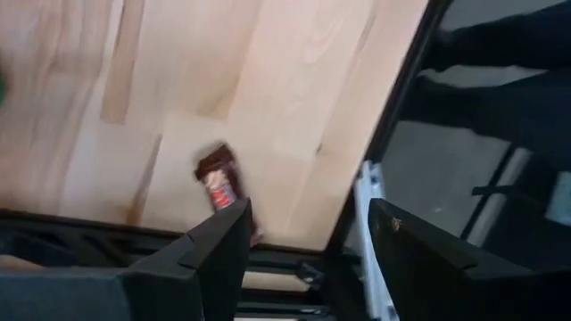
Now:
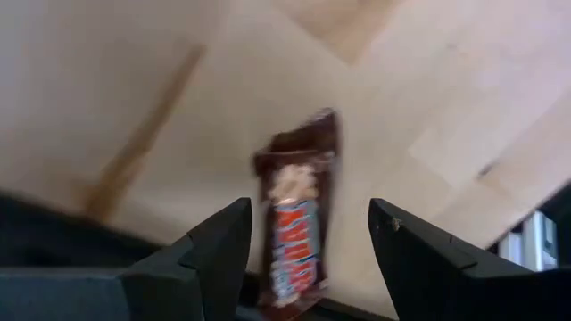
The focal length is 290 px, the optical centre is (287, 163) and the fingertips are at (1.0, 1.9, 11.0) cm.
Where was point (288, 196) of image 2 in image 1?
[214, 184]
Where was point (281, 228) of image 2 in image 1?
[215, 201]
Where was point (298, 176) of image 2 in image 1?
[216, 175]
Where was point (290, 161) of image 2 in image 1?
[210, 170]
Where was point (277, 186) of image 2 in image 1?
[208, 182]
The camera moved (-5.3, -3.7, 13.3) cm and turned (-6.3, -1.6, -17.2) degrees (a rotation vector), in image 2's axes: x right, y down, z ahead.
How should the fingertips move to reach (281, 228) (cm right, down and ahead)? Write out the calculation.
Match in image 1: (215, 201)
Lens distortion: small
Corrected for the turn = (215, 201) rotated by (6.3, 1.6, 17.2) degrees = (221, 148)
Parallax in y = 148 - 228 = -80 px
Pixels from centre = 148 - 163 = -15 px
Depth = (focal length × move down - pixels from centre × move ahead) / parallax = (290 × (-3.7) - (-15) × 13.3) / (-80) = (-1073 - (-199.5)) / (-80) = -873.5 / (-80) = 10.9 cm
Right of the camera = (x - centre x) × depth / focal length = (281 - 287) × 10.9 / 290 = -0.2 cm
Down from the camera = (y - centre y) × depth / focal length = (228 - 163) × 10.9 / 290 = 2.4 cm
From the fingertips = (right, down, depth) - fingertips = (-0.2, 2.4, 10.9) - (1.0, 1.9, 11.0) = (-1.2, 0.5, -0.1) cm
Would the fingertips close on that exact spot? yes
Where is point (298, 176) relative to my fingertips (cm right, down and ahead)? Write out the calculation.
Match in image 1: (216, 175)
Lens distortion: small
Corrected for the turn = (216, 175) rotated by (6.3, 1.6, 17.2) degrees = (228, 123)
Parallax in x = 228 - 298 = -70 px
Pixels from centre = 228 - 287 = -59 px
Depth = (focal length × move right - pixels from centre × move ahead) / parallax = (290 × (-5.3) - (-59) × 13.3) / (-70) = (-1537 - (-784.7)) / (-70) = -752.3 / (-70) = 10.7 cm
Right of the camera = (x - centre x) × depth / focal length = (298 - 287) × 10.7 / 290 = 0.4 cm
Down from the camera = (y - centre y) × depth / focal length = (176 - 163) × 10.7 / 290 = 0.5 cm
From the fingertips = (right, down, depth) - fingertips = (0.4, 0.5, 10.7) - (1.0, 1.9, 11.0) = (-0.6, -1.4, -0.3) cm
Would the fingertips close on that exact spot? maybe
